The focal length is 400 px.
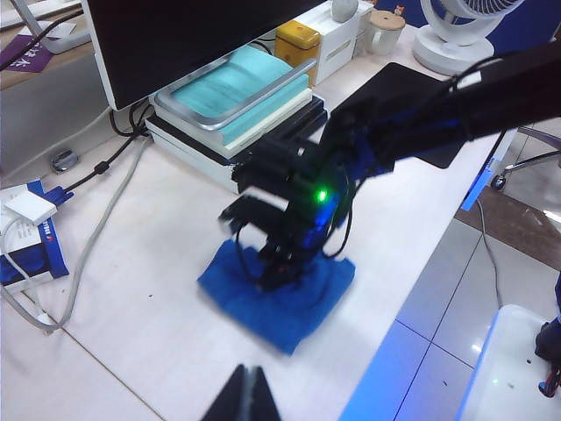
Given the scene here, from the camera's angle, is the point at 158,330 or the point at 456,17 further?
the point at 456,17

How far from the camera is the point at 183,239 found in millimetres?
619

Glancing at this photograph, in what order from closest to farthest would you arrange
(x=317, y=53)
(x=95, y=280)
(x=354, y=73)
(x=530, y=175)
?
(x=95, y=280) < (x=317, y=53) < (x=354, y=73) < (x=530, y=175)

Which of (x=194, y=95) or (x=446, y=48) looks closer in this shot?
(x=194, y=95)

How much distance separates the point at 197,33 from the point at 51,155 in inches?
12.85

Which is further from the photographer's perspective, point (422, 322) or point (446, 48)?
point (422, 322)

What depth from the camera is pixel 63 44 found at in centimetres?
64.4

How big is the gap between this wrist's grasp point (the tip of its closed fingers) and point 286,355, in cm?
44.3

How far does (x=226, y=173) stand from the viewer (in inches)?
26.43

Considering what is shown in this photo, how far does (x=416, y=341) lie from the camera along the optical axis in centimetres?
136.7

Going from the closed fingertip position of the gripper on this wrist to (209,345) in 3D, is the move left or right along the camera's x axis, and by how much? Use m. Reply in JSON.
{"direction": "left", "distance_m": 0.091}

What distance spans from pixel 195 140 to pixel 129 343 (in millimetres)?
349

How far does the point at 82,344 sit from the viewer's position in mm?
502

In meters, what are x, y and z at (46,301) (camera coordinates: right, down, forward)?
(-0.322, 0.120, 0.534)

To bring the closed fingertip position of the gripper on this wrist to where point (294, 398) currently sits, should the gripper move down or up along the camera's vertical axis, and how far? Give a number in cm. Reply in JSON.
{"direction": "down", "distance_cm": 18.6}

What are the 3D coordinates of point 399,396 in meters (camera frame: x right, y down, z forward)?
(0.346, 0.576, 1.245)

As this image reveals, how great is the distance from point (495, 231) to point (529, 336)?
129.8 cm

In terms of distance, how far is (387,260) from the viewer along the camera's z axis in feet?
2.055

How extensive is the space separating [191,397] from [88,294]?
0.206 meters

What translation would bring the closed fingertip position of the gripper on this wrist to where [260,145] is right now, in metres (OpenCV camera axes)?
(-0.020, -0.108, 0.325)

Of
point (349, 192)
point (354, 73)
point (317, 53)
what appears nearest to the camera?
point (349, 192)

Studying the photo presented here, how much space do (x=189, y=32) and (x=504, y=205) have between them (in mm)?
1704

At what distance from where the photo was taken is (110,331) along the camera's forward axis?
515 millimetres

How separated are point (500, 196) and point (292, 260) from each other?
1.697 meters

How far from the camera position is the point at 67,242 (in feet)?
1.965

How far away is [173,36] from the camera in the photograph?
1.780ft

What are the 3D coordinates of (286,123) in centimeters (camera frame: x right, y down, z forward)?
(-0.4, -16.9, 75.8)
